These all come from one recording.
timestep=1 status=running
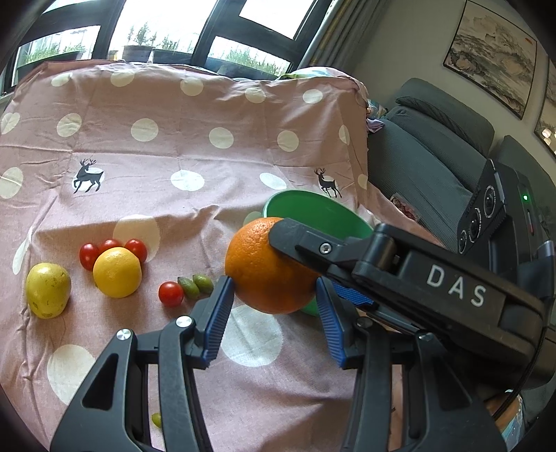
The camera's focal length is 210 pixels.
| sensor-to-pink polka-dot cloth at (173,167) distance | 14 in |
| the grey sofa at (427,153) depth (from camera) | 26 in |
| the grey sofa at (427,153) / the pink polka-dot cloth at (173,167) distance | 35 in |
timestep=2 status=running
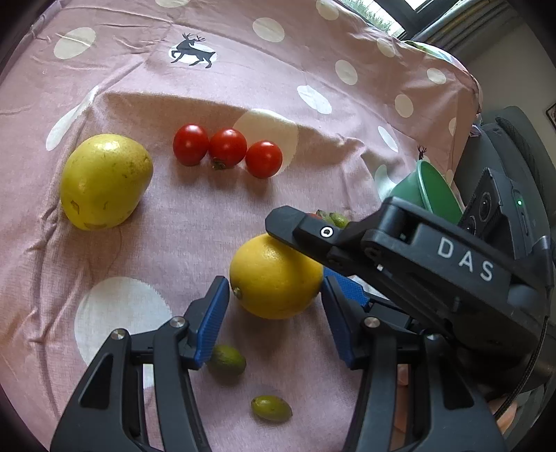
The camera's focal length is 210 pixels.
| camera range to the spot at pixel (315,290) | 4 in |
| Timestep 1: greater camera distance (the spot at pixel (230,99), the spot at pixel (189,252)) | the spot at pixel (230,99) |
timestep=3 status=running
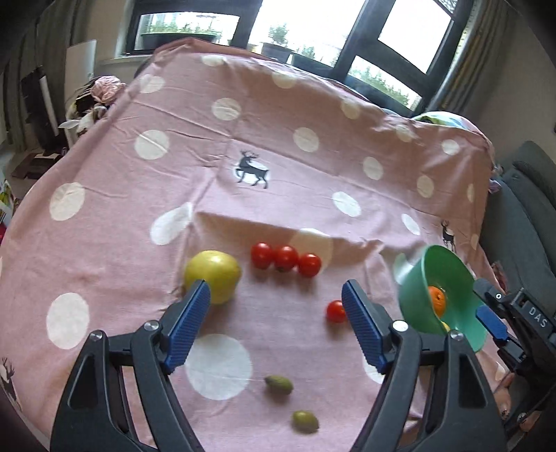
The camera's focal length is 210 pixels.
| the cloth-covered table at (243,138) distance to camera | 16 in |
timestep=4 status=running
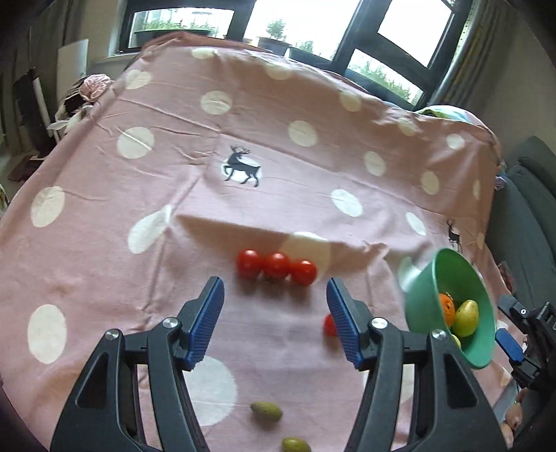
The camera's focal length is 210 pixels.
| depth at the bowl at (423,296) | 8 in |
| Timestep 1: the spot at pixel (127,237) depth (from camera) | 8 in |
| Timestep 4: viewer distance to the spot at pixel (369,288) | 9 in |
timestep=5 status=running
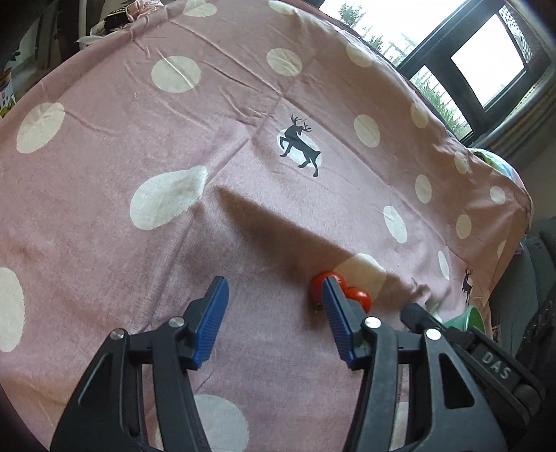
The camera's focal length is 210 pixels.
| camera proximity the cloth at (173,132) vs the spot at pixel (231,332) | the spot at pixel (231,332) |
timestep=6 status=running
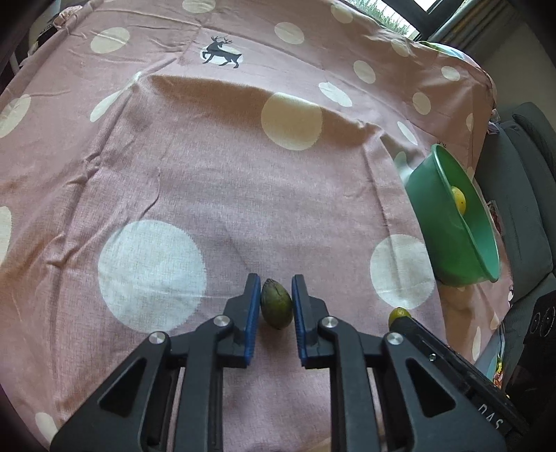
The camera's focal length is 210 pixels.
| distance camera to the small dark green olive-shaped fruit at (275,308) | 4 in |
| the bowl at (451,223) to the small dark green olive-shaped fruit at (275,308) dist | 7 in |
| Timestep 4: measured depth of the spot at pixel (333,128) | 17 in |
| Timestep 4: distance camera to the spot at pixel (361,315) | 3 in |
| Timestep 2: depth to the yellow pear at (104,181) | 3 in |
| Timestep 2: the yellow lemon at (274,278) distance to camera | 4 in |
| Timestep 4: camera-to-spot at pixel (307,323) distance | 8 in |
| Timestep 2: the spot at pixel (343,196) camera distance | 8 in |
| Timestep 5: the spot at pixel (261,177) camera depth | 8 in |
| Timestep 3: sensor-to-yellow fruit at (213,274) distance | 7 in |
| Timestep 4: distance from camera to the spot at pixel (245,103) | 15 in |
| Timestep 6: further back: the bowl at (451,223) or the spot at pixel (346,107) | the spot at pixel (346,107) |
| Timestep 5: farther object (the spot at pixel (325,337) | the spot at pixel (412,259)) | the spot at pixel (412,259) |
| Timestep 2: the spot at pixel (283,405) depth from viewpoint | 4 in |
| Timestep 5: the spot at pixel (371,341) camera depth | 3 in |
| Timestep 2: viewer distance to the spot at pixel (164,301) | 4 in |
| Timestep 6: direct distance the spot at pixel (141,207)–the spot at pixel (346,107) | 12 in |
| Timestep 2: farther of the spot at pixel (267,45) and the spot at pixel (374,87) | the spot at pixel (374,87) |
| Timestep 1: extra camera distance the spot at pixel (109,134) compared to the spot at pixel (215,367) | 6 in |
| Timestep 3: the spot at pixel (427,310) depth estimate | 8 in |
